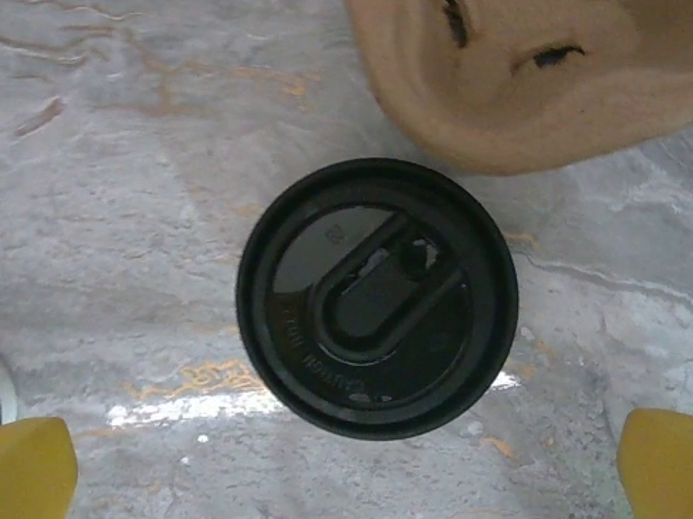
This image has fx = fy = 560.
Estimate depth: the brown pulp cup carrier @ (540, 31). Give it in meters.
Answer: About 0.171 m.
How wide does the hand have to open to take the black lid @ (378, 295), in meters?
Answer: About 0.087 m.
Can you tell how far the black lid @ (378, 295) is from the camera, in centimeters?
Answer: About 16.5 cm.
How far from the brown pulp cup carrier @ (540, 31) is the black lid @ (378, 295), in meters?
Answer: About 0.096 m.
